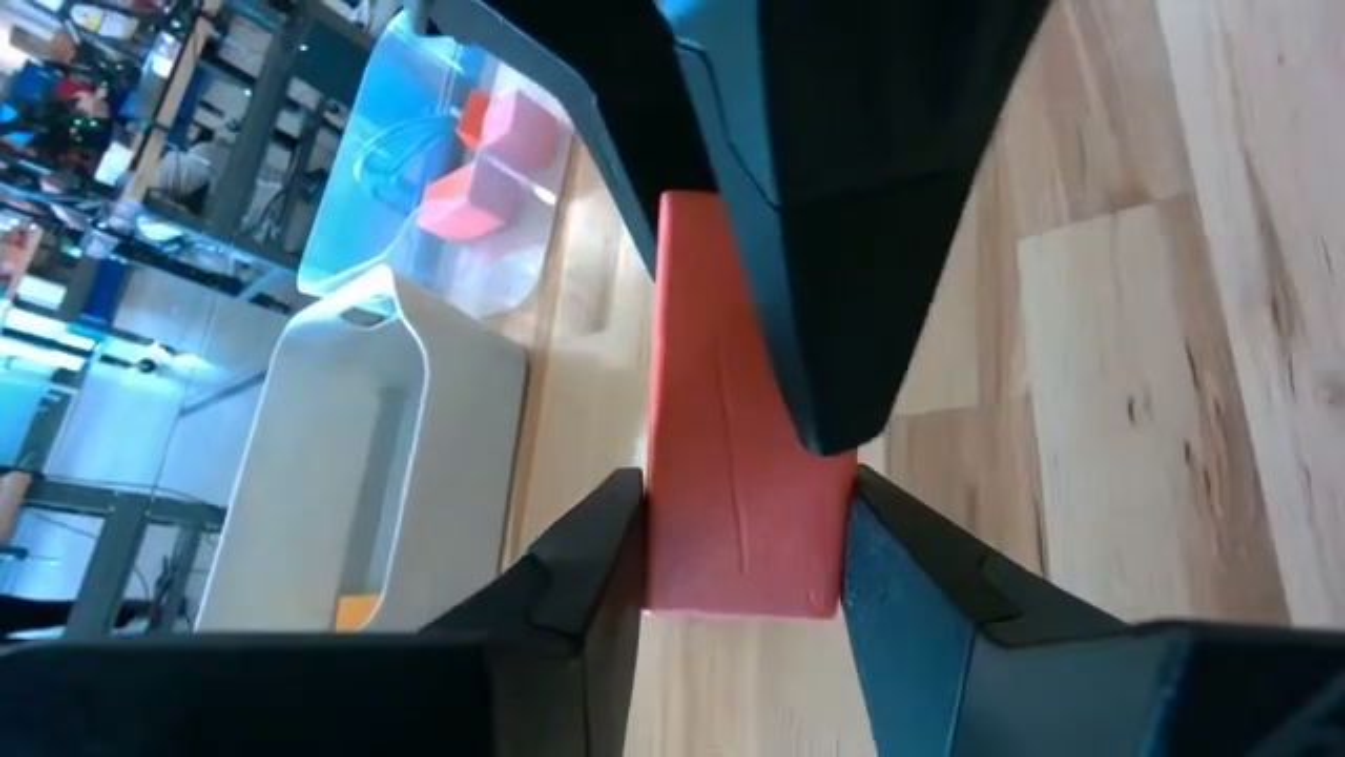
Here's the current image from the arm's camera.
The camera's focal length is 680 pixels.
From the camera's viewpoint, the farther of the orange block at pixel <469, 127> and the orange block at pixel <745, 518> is the orange block at pixel <469, 127>.
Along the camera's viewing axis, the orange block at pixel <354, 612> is 36.3 cm out.
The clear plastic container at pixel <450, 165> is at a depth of 48.4 cm.
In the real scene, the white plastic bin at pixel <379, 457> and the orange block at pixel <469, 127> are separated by 21.5 cm, point to point.
